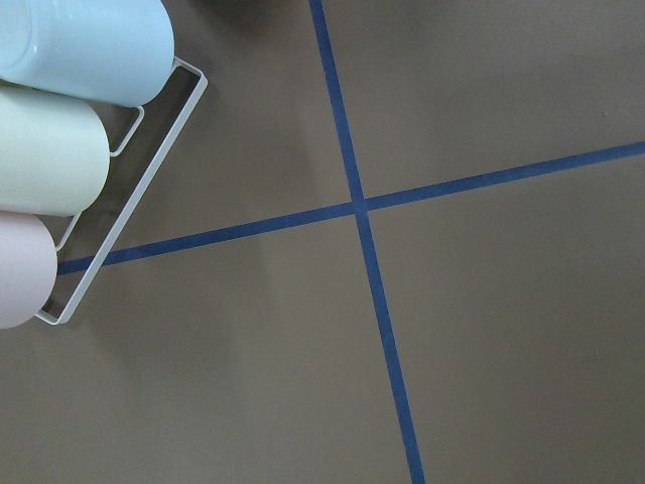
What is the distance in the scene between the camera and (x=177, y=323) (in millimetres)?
368

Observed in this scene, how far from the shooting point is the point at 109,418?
1.193ft

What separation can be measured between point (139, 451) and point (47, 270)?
0.17 meters

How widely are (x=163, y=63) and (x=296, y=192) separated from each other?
0.14 metres

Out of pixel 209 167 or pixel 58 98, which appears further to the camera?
pixel 209 167

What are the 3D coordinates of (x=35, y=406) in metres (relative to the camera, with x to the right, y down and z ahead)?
(-0.225, 0.127, 0.365)

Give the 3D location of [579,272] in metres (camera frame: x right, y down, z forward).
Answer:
(0.200, 0.022, 0.365)

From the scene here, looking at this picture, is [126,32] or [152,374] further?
[152,374]

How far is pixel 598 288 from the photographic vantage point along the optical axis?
36.4 centimetres

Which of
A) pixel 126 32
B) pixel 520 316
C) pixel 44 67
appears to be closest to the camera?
pixel 44 67

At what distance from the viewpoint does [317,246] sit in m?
0.37

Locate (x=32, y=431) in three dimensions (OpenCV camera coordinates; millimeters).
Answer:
(-226, 145, 364)

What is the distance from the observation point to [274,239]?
37.1 cm

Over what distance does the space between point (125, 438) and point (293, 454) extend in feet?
0.43

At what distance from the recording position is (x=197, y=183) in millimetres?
376

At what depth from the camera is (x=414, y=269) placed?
36.8cm

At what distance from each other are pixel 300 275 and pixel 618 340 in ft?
0.82

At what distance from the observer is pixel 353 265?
0.37 m

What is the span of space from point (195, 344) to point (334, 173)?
17.3cm

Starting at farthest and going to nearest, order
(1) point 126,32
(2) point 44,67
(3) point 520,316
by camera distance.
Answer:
(3) point 520,316, (1) point 126,32, (2) point 44,67

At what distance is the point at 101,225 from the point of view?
1.223 feet

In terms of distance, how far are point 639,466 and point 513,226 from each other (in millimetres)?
205
